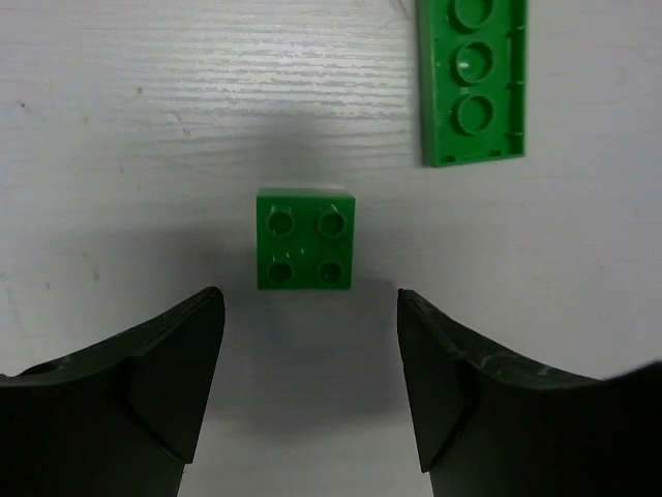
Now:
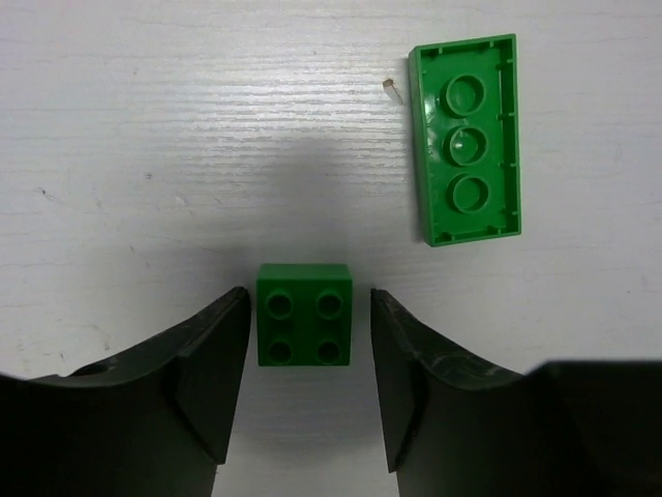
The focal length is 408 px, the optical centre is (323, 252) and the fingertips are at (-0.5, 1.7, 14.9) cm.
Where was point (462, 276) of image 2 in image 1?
[464, 202]
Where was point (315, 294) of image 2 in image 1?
[317, 213]
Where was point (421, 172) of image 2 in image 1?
[426, 91]
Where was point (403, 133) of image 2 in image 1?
[408, 50]
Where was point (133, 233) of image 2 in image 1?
[123, 153]
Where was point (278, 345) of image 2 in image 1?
[278, 265]
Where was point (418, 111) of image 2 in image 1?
[425, 24]
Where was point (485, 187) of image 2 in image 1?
[490, 107]
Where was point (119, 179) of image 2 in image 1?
[107, 93]
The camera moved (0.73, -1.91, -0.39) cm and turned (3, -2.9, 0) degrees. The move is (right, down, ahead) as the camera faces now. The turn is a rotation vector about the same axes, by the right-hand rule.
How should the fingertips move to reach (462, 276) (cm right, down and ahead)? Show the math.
Same point in image 1: (464, 202)
Lens distortion: small
Without the rotation = (464, 202) rotated by (-3, 2.9, 0) degrees = (487, 223)
Disparity in y = 223 - 276 = -53 px
Pixels from centre = 223 - 252 = -29 px
Depth = (focal length * move down - pixels from centre * move ahead) / disparity = (408 * (-1.91) - (-29) * (-0.39)) / (-53) = (-779.28 - 11.31) / (-53) = -790.59 / (-53) = 14.9 cm
Right of the camera = (x - centre x) * depth / focal length = (462 - 323) * 14.9 / 408 = 5.1 cm
Down from the camera = (y - centre y) * depth / focal length = (276 - 252) * 14.9 / 408 = 0.9 cm
From the fingertips = (right, down, depth) - fingertips = (5.1, 0.9, 14.9) - (-0.5, 1.7, 14.9) = (5.6, -0.8, 0.0) cm
Between the fingers? no
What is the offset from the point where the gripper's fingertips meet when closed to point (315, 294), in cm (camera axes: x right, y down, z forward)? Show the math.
Same point in image 1: (317, 213)
Lens distortion: small
Without the rotation = (317, 213) rotated by (-3, 2.9, 0) degrees = (338, 234)
Disparity in y = 234 - 294 = -60 px
Pixels from centre = 234 - 252 = -18 px
Depth = (focal length * move down - pixels from centre * move ahead) / disparity = (408 * (-1.91) - (-18) * (-0.39)) / (-60) = (-779.28 - 7.02) / (-60) = -786.3 / (-60) = 13.1 cm
Right of the camera = (x - centre x) * depth / focal length = (315 - 323) * 13.1 / 408 = -0.3 cm
Down from the camera = (y - centre y) * depth / focal length = (294 - 252) * 13.1 / 408 = 1.3 cm
From the fingertips = (right, down, depth) - fingertips = (-0.3, 1.3, 13.1) - (-0.5, 1.7, 14.9) = (0.2, -0.4, -1.8) cm
Between the fingers? maybe
